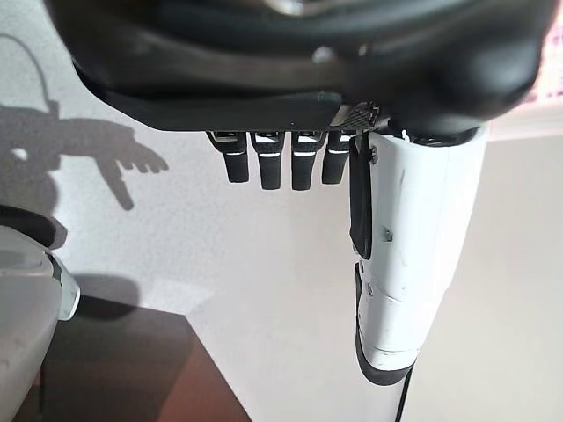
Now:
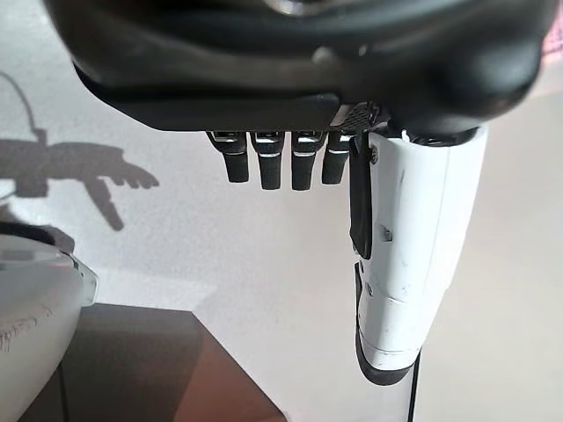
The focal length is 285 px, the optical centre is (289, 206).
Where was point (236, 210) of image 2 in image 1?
[242, 217]
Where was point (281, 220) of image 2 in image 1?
[286, 231]
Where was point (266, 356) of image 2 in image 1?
[255, 369]
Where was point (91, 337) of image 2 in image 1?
[79, 332]
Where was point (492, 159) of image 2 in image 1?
[508, 194]
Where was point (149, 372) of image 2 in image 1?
[132, 378]
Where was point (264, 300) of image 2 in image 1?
[260, 311]
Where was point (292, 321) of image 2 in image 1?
[286, 336]
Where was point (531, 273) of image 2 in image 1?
[538, 317]
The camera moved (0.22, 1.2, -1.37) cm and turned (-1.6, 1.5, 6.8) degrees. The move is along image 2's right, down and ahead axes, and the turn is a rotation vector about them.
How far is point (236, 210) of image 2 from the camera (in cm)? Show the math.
Same point in image 1: (242, 217)
Lens distortion: small
With the camera's turn undone = (242, 217) rotated by (1.6, -1.5, -6.8) degrees = (236, 215)
Parallax in y = 215 - 210 = 5 px, too small to triangulate
Depth by eye ~ 79.2 cm
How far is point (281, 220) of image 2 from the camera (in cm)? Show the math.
Same point in image 1: (286, 231)
Lens distortion: small
With the camera's turn undone = (286, 231) rotated by (1.6, -1.5, -6.8) degrees = (281, 224)
Parallax in y = 224 - 220 = 4 px, too small to triangulate
Depth by eye ~ 92.2 cm
